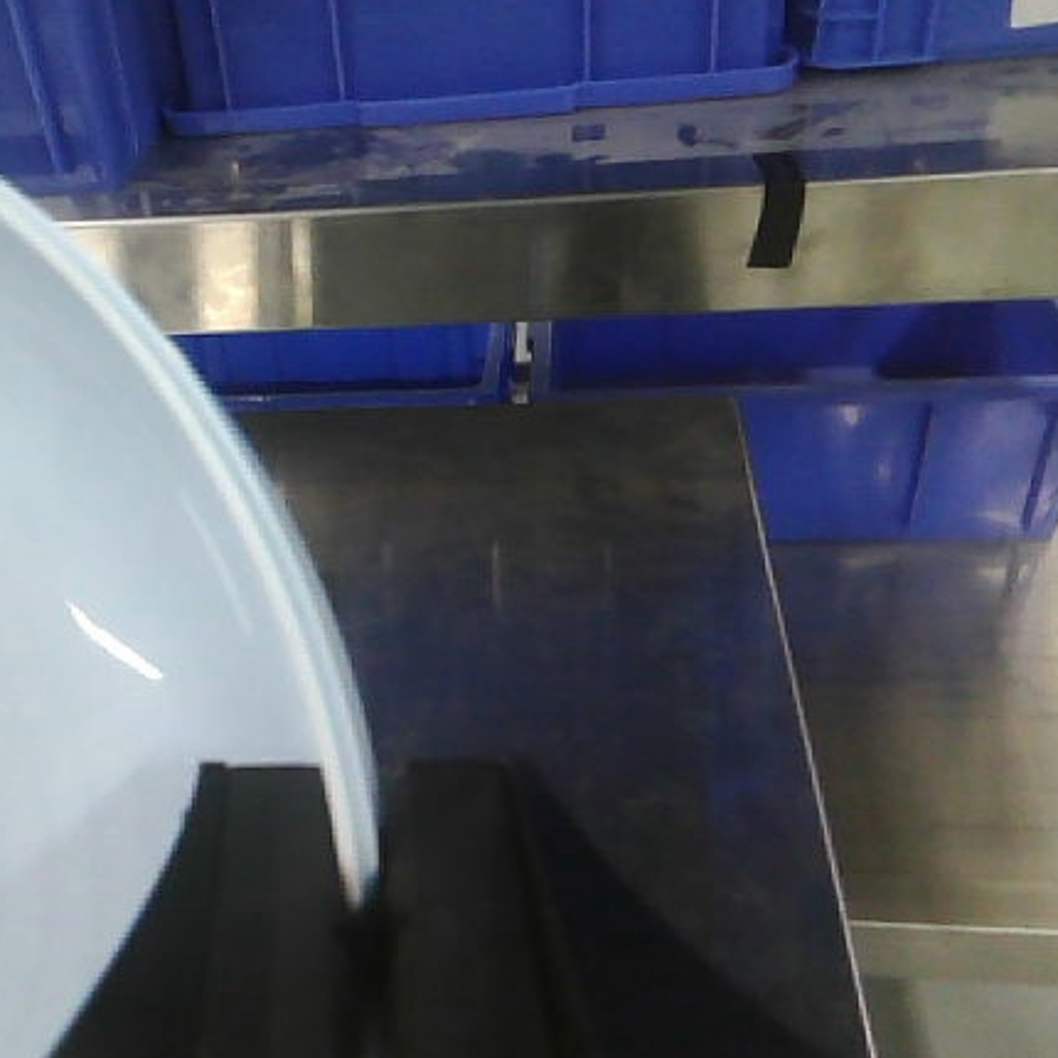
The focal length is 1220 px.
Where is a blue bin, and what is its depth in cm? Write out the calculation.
Pixel: (291, 47)
Edge pixels: (183, 51), (788, 51)
Apparent span = 788 - 183 = 605 px
Physical span ≈ 33.5 cm
Distance from the camera = focal length * physical span / apparent span = 1220 * 33.5 / 605 = 67.6 cm
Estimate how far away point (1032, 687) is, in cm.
96.4
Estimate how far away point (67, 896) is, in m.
0.143
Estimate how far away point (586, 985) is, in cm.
7.9
